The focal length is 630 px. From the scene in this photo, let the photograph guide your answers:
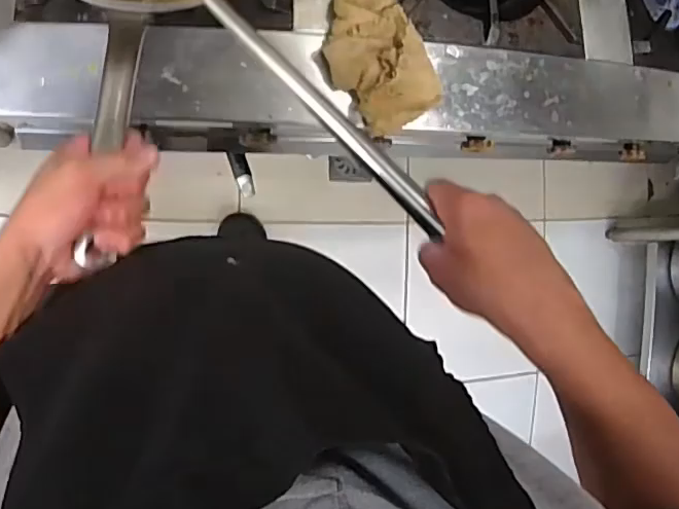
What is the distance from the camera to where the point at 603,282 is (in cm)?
177.3

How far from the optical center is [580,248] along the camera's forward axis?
1747 millimetres

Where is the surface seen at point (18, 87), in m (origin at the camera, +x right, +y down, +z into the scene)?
(-0.335, -0.170, 0.585)

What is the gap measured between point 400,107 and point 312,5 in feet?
0.494

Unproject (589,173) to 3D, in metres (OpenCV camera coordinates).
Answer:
(0.724, -0.201, 1.712)

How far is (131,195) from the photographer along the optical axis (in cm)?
42.3

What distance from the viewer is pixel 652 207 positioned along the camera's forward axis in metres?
1.802

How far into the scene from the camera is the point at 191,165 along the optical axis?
4.502ft

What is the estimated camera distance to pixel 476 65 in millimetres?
726

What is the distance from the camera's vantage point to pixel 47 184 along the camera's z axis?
39.2 cm

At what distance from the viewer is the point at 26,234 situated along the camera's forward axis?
389 mm

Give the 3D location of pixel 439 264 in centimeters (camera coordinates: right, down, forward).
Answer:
(7.3, 0.9, 45.9)

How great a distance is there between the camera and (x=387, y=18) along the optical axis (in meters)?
0.659
